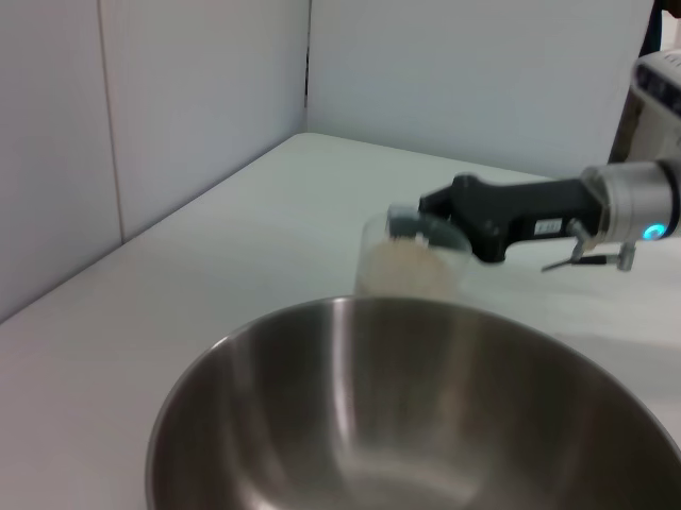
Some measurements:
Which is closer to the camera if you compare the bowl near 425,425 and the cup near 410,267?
The bowl.
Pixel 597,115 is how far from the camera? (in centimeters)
74.5 cm.
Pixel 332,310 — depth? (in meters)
0.352 m.
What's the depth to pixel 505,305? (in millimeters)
529 mm.
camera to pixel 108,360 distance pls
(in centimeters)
44.0 cm.
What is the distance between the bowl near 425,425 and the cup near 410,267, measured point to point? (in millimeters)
105 mm.
